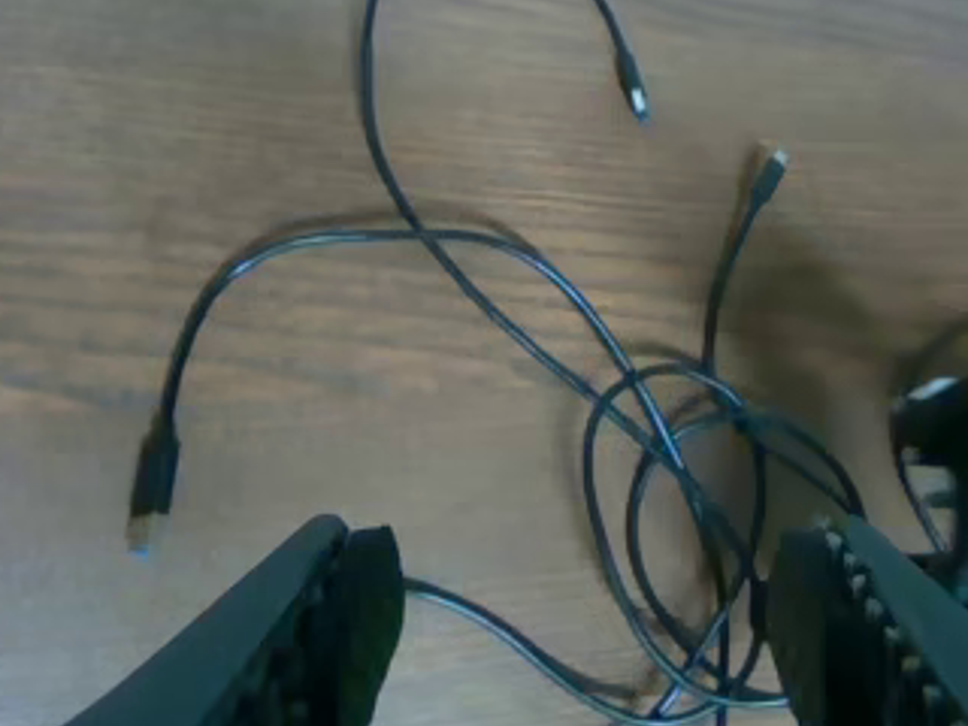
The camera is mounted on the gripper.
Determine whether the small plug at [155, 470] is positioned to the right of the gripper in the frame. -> Nope
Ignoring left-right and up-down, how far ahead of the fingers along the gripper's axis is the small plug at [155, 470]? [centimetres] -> 21.2 cm
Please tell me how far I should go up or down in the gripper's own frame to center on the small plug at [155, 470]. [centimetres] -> Down: 16.7 cm
